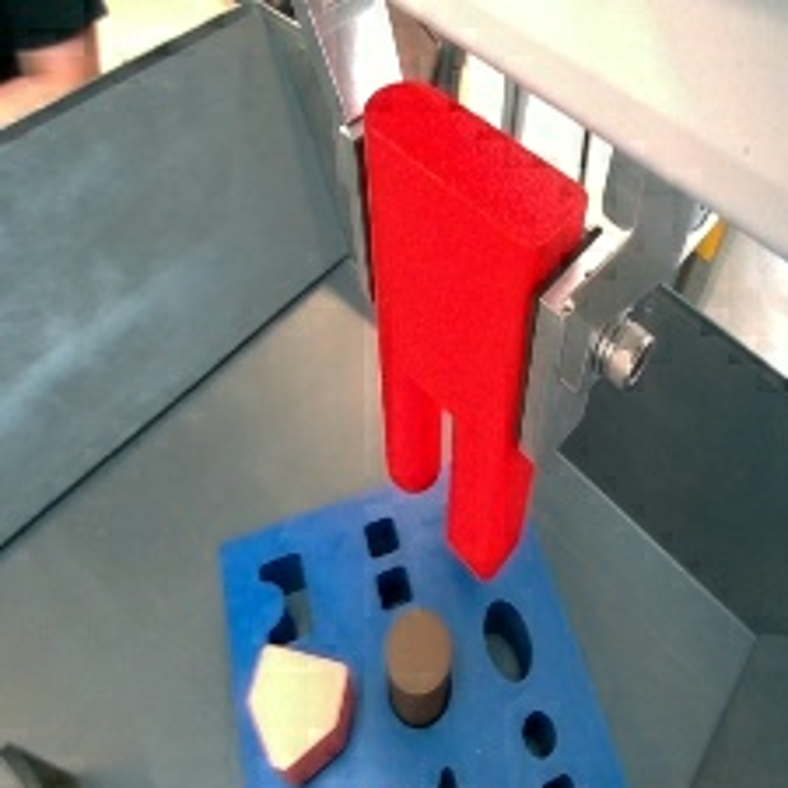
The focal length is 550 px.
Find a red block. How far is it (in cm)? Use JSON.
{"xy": [450, 337], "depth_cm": 13.1}
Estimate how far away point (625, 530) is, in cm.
48.0
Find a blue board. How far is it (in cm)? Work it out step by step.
Location: (523, 747)
Edge pixels: (240, 716), (588, 675)
Span in the image = sqrt((588 - 240)^2 + (716 - 675)^2) = 350 px
True span: about 23.4 cm
Depth = focal length * true span / span in the image = 550 * 23.4 / 350 = 36.8 cm
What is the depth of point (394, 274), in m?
0.14
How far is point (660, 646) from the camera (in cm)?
43.6
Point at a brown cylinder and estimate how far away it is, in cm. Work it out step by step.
Location: (418, 646)
Edge pixels: (386, 668), (450, 668)
Span in the image = 450 - 386 = 64 px
True span: about 3.7 cm
Depth = focal length * true span / span in the image = 550 * 3.7 / 64 = 31.8 cm
